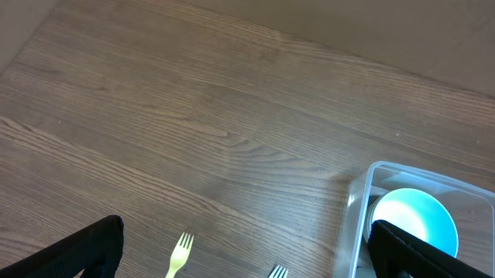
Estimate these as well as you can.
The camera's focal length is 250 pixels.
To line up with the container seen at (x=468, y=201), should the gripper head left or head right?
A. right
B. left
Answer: A
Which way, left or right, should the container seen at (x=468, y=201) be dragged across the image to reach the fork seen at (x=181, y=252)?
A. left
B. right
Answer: A
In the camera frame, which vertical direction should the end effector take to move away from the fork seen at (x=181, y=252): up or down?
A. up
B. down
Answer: A
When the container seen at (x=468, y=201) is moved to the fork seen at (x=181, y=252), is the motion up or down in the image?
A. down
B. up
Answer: A
